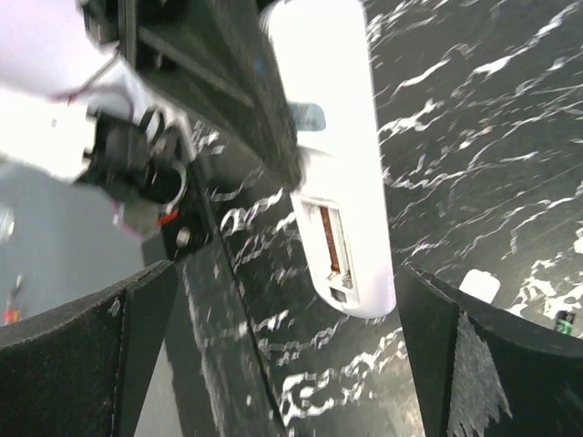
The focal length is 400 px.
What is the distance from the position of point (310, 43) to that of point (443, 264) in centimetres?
28.7

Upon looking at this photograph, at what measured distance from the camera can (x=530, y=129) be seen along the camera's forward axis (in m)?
0.351

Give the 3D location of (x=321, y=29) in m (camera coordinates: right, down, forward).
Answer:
(0.009, -0.058, 0.121)

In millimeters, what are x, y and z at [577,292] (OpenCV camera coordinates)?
(228, 59, 304)

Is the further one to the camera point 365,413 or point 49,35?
point 49,35

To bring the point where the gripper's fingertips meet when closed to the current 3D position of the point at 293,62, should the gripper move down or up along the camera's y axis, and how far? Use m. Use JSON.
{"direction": "up", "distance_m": 0.070}

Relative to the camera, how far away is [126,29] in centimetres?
14.3

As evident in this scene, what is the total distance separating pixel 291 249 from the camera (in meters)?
0.437

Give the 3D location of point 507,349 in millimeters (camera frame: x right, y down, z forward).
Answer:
(38, 23, 68)

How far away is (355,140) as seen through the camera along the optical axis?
13.7cm

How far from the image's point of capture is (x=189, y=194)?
52.9 centimetres

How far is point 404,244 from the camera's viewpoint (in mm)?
380

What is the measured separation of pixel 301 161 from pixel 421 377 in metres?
0.085

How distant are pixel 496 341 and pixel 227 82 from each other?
0.117 m

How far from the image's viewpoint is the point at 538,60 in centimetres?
36.1

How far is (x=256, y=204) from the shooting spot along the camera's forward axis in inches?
18.71

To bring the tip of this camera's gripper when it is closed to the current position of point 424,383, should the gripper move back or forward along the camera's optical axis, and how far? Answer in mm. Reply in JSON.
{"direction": "back", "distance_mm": 35}

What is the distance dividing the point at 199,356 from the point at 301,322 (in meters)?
0.135

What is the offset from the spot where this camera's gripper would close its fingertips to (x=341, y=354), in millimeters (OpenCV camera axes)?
(52, 114, 233)

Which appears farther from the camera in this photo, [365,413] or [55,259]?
[55,259]

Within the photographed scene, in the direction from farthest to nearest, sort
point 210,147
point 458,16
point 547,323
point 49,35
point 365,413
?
point 49,35
point 210,147
point 458,16
point 365,413
point 547,323

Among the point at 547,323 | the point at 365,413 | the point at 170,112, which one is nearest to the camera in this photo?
the point at 547,323

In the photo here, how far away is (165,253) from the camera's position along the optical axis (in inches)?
20.70

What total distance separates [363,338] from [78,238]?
1.564 ft

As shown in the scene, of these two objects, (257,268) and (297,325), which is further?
(257,268)

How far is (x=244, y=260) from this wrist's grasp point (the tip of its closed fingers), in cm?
32.0

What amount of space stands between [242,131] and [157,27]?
46 mm
